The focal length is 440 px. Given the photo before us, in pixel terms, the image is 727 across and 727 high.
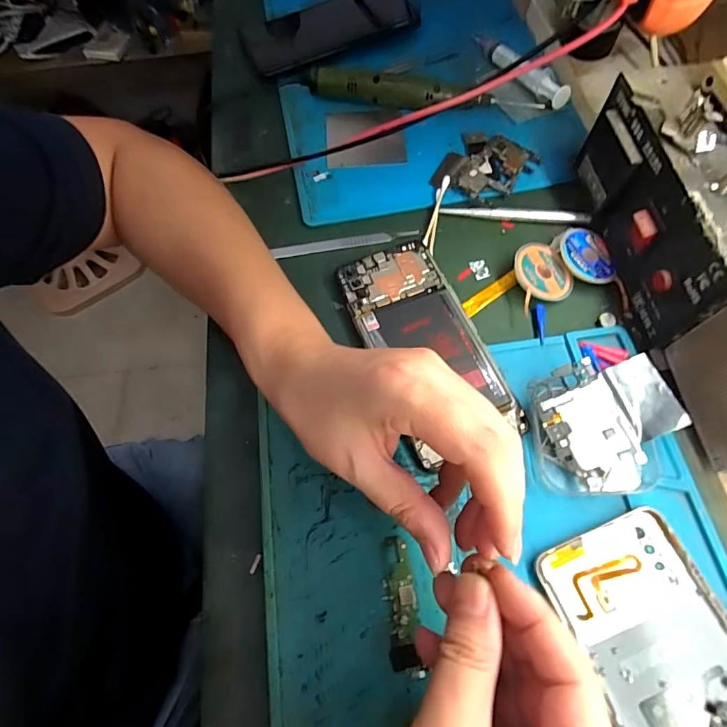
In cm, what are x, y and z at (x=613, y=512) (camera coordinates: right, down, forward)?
(13.9, 8.3, 24.5)

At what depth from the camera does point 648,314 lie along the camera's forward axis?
28.2cm

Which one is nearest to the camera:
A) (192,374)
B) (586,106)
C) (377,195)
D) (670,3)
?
(670,3)

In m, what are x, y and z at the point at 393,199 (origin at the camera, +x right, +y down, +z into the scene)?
(0.024, -0.130, 0.351)

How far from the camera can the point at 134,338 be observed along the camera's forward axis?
1.160 metres

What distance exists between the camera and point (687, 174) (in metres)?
0.244

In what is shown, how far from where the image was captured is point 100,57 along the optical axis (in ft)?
2.645

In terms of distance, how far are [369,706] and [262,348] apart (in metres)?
0.187

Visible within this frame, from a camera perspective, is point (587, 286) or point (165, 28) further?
point (165, 28)

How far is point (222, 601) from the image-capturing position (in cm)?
23.9

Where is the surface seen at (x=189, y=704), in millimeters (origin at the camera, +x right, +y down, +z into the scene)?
(-169, 332, 430)

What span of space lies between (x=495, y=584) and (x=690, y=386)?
0.184 m

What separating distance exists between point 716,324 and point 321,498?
0.245 meters

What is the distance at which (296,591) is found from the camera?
23.9 centimetres

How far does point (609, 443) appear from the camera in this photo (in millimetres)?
252

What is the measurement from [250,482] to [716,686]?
10.17 inches

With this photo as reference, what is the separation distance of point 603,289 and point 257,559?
11.30 inches

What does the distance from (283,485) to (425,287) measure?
0.534ft

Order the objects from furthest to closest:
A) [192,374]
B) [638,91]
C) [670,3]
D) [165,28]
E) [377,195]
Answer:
[192,374] → [165,28] → [377,195] → [638,91] → [670,3]

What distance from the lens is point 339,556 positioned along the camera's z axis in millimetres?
247

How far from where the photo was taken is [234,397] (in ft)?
0.941

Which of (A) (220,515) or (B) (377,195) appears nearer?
(A) (220,515)
